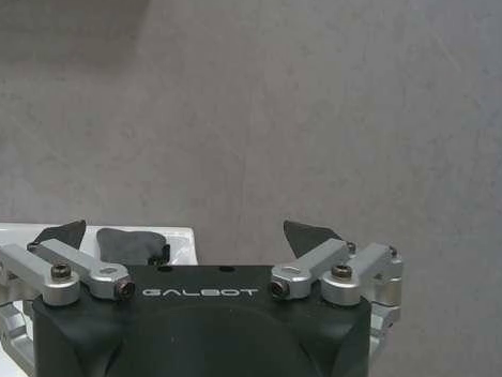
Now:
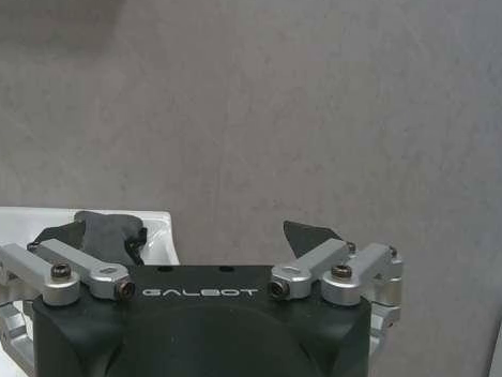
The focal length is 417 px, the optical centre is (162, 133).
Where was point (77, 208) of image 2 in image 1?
[100, 225]
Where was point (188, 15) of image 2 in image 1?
[209, 29]
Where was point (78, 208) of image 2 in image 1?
[101, 225]
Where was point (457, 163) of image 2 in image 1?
[488, 174]
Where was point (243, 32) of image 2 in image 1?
[265, 45]
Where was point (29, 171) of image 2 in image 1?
[51, 189]
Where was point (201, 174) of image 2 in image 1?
[224, 189]
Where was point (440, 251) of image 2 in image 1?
[471, 265]
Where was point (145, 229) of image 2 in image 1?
[168, 246]
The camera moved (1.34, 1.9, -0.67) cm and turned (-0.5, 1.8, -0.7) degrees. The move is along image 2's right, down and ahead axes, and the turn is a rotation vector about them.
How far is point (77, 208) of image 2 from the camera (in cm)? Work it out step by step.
Match in image 1: (100, 225)
Lens distortion: small
Corrected for the turn = (100, 225) rotated by (0.5, -1.8, 0.7) degrees = (86, 221)
Disparity in y = 221 - 208 = 13 px
Pixels from centre = 221 - 133 = 88 px
Depth = (focal length * move down - pixels from centre * move ahead) / disparity = (417 * 1.9 - 88 * (-0.67)) / 13 = (792.3 - (-58.96)) / 13 = 851.26 / 13 = 65.5 cm
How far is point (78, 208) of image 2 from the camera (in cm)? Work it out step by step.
Match in image 1: (101, 225)
Lens distortion: small
Corrected for the turn = (101, 225) rotated by (0.5, -1.8, 0.7) degrees = (87, 221)
Disparity in y = 221 - 208 = 13 px
Pixels from centre = 221 - 133 = 88 px
Depth = (focal length * move down - pixels from centre * move ahead) / disparity = (417 * 1.9 - 88 * (-0.67)) / 13 = (792.3 - (-58.96)) / 13 = 851.26 / 13 = 65.5 cm
